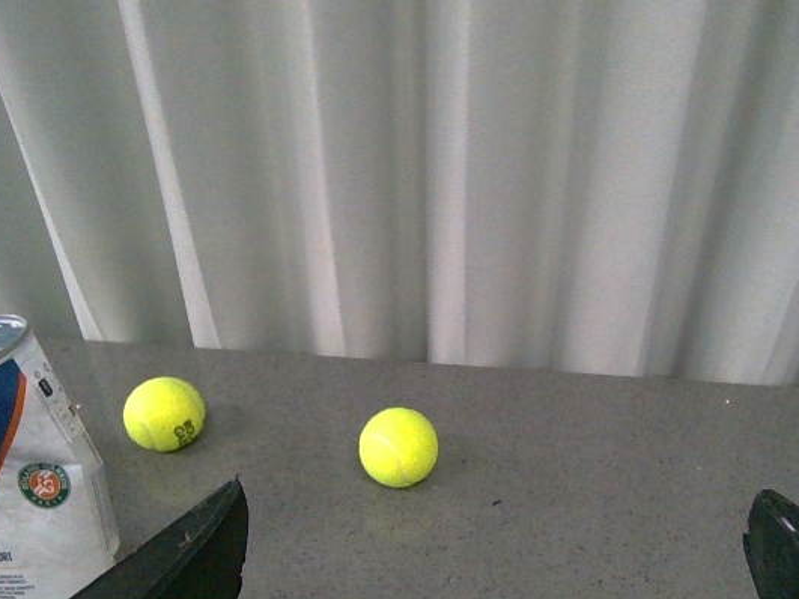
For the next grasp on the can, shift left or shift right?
left
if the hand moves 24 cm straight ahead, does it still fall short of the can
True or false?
False.
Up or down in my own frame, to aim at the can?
down
